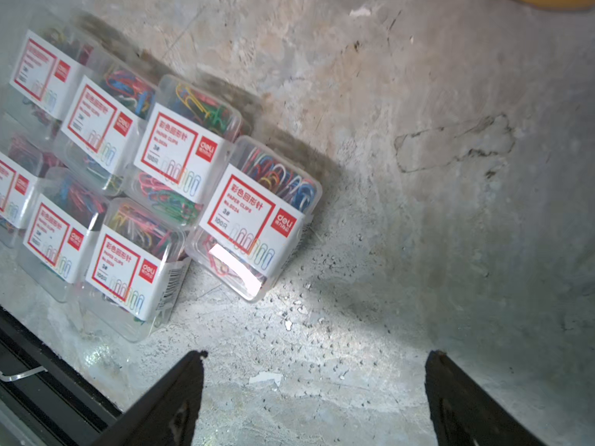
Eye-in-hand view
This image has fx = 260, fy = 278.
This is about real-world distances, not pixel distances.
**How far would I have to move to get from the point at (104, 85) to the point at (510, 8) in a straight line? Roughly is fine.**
About 22 centimeters

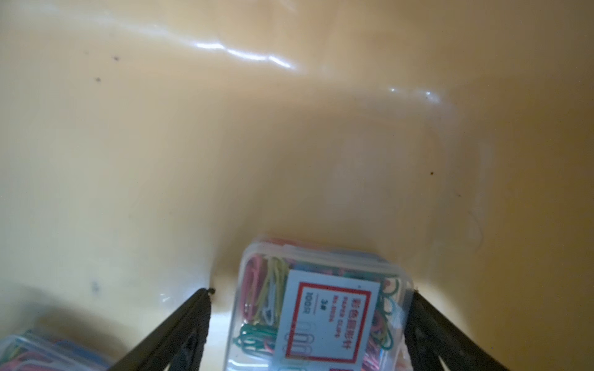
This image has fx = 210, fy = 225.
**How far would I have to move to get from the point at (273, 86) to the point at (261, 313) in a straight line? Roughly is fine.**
About 9 centimeters

